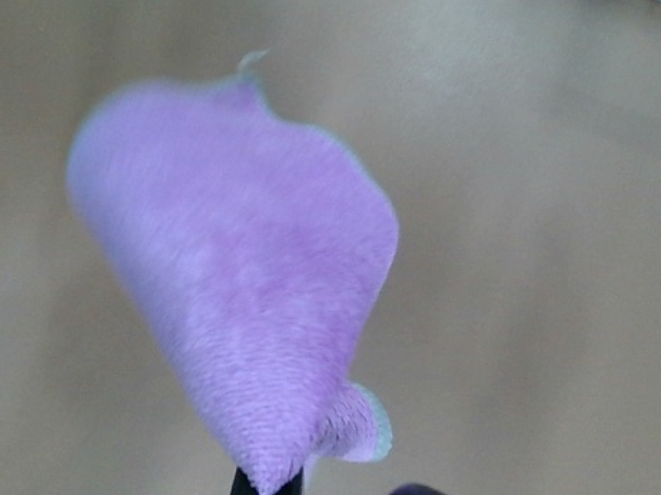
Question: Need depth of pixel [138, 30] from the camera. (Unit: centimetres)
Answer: 50.7 cm

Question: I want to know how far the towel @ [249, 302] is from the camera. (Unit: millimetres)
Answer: 161 mm

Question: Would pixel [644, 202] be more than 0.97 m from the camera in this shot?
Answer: no

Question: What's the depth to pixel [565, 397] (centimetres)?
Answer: 53.1 cm

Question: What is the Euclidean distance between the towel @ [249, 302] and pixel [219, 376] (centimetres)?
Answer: 2.4 cm

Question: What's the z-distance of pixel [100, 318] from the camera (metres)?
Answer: 0.487 m

